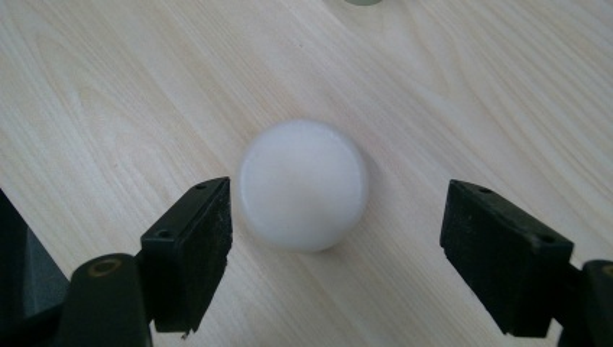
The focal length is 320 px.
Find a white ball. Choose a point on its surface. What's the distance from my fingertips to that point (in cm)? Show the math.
Where the fingertips would meet: at (330, 191), depth ≈ 11.2 cm
White ball: at (302, 175), depth ≈ 14.8 cm
Forward = object depth - fingertip depth = 14.8 - 11.2 = 3.6 cm
Right of the fingertips ≈ -1.0 cm
Down from the fingertips ≈ -0.5 cm
Straight-line distance = sqrt(forward^2 + right^2 + down^2) = sqrt(3.6^2 + (-1.0)^2 + (-0.5)^2) = 3.8 cm
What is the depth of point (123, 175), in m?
0.18
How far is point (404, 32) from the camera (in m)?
0.20
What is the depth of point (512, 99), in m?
0.19
